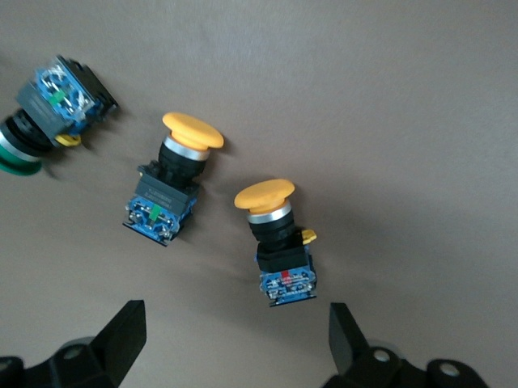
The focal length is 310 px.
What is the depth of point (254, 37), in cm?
19.3
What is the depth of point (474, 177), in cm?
20.3
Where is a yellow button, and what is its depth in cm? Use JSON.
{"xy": [191, 132], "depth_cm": 18.1}
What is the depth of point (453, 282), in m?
0.22
